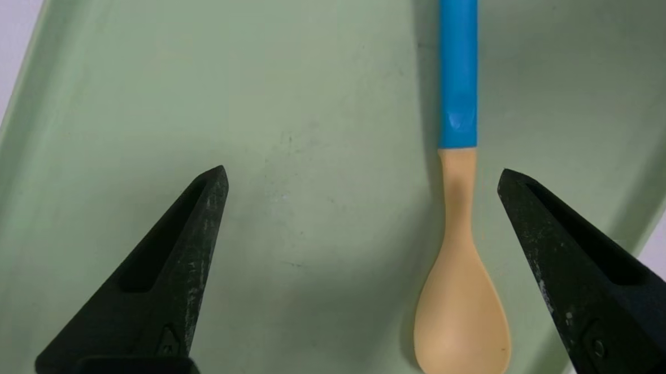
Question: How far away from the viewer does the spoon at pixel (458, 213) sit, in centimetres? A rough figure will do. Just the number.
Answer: 15

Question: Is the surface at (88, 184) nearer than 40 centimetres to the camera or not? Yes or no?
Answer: yes

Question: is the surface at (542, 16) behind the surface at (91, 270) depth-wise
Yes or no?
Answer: no

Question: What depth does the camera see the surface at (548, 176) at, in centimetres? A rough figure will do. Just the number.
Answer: 15

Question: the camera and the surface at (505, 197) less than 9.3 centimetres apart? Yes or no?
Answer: no

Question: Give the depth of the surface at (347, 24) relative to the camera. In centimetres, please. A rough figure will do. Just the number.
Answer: 15

